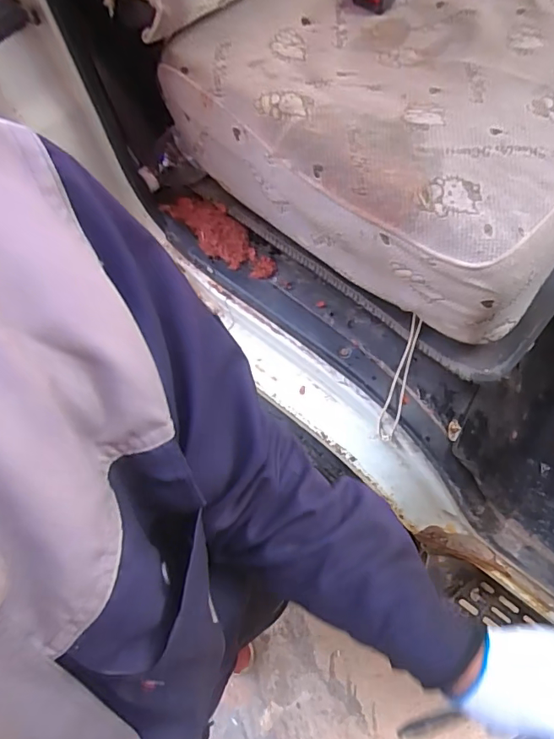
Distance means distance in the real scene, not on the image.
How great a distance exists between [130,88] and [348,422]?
0.521 m

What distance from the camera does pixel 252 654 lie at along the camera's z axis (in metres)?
1.227

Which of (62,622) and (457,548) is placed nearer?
(62,622)

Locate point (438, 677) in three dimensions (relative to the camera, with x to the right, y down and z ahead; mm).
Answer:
(128, 247, 325)

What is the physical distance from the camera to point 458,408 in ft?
2.185

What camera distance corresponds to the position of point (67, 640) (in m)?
0.213

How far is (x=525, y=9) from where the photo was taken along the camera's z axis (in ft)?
2.156

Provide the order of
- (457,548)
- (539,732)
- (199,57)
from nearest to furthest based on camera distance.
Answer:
(539,732), (199,57), (457,548)

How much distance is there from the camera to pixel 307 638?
3.944ft

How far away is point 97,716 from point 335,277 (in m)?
0.588

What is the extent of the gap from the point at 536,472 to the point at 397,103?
58.8cm

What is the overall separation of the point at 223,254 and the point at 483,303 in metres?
0.413

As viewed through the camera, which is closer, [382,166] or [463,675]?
[463,675]

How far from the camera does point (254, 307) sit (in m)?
0.753

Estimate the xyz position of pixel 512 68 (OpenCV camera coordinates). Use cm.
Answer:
(27.3, -32.6, 59.9)

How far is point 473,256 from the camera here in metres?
0.489

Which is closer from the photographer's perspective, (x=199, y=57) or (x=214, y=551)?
(x=214, y=551)

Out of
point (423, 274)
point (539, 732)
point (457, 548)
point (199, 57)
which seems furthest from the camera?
point (457, 548)

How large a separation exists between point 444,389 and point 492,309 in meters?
0.183

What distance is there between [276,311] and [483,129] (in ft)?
1.102

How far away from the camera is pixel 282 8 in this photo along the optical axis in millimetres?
732

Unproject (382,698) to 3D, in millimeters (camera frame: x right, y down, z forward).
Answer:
(275, 877, 1096)

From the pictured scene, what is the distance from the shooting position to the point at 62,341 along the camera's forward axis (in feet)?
0.708
